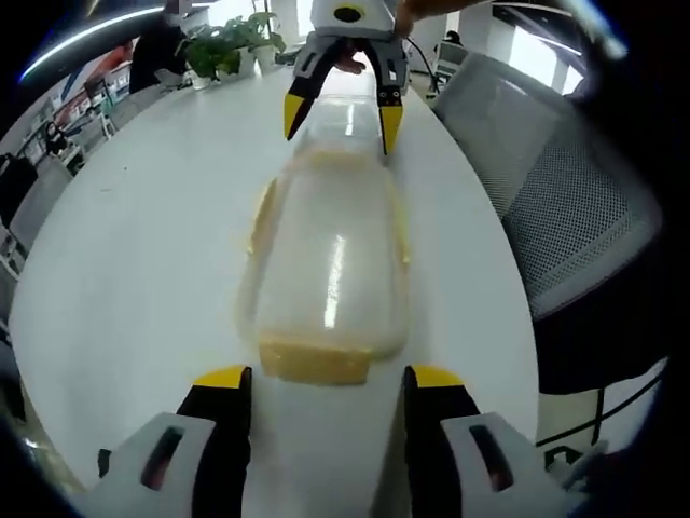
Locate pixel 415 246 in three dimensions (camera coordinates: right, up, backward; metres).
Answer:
(0.060, 0.012, -0.171)

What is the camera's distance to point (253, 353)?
12.8cm

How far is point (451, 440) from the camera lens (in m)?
0.045

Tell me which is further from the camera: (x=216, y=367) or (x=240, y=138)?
(x=240, y=138)

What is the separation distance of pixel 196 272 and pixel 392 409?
0.171 m

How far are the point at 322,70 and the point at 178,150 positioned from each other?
26.8 centimetres

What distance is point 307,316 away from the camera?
142 mm

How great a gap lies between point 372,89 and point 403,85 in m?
0.335

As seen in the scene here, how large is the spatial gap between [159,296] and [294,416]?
143mm

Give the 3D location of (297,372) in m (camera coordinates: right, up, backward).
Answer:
(-0.024, -0.065, -0.123)

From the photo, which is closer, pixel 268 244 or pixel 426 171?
pixel 268 244

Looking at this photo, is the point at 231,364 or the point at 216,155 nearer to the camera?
the point at 231,364

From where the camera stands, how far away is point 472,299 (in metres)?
0.147

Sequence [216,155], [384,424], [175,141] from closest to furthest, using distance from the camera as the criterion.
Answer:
[384,424] → [216,155] → [175,141]

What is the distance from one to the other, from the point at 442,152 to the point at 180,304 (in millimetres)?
331

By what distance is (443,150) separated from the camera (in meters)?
0.257

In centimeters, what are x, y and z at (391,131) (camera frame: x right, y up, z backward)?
(4.9, 12.0, -18.1)

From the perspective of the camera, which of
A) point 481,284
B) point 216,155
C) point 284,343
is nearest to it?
point 284,343

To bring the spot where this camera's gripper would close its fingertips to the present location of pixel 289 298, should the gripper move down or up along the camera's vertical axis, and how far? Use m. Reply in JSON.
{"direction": "up", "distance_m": 0.026}

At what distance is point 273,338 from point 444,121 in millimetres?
467

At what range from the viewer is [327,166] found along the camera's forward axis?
224mm

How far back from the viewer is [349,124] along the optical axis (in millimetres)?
284

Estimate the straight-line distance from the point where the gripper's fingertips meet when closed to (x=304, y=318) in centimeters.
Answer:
2.9

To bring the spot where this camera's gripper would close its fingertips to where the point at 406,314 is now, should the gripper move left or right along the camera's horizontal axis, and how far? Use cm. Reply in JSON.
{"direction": "right", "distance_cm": 4.8}

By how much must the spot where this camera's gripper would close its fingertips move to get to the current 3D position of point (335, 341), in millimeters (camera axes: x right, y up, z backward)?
(1, 2, -9)

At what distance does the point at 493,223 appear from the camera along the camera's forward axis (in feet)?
0.616

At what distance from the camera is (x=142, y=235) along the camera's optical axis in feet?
0.593
